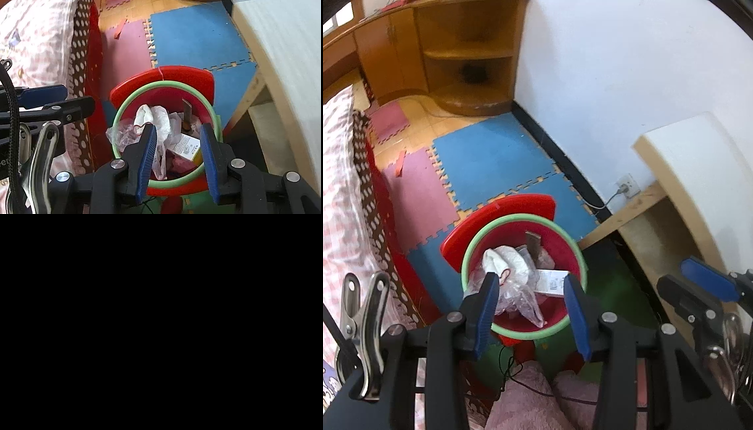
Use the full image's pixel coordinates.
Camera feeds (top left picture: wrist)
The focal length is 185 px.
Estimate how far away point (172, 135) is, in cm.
42.7
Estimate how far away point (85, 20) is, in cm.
82.9
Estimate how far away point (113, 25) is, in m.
1.27
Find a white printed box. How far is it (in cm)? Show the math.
Pixel: (186, 145)
Edge pixels: (179, 156), (190, 136)
Span in the image = √((190 - 179)² + (156 - 136)²) = 23 px
Actual span ≈ 5.3 cm
Depth = focal length × actual span / span in the image = 185 × 5.3 / 23 = 42.6 cm
